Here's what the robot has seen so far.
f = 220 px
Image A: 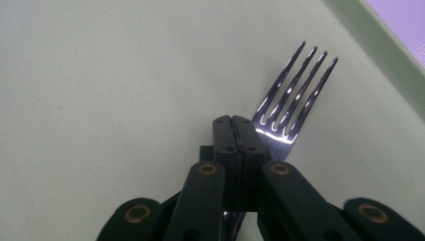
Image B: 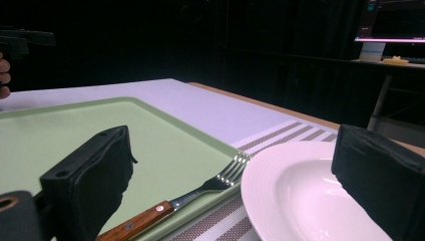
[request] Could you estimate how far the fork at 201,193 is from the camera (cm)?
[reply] 21.3
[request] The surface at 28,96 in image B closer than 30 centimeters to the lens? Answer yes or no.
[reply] No.
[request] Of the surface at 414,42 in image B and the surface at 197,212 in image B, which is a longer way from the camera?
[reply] surface at 414,42 in image B
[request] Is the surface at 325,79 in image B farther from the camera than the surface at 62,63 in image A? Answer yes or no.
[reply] Yes.
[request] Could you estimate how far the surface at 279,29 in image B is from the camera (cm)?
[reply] 149.2
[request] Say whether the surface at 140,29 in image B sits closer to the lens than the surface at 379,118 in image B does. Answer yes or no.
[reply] Yes.
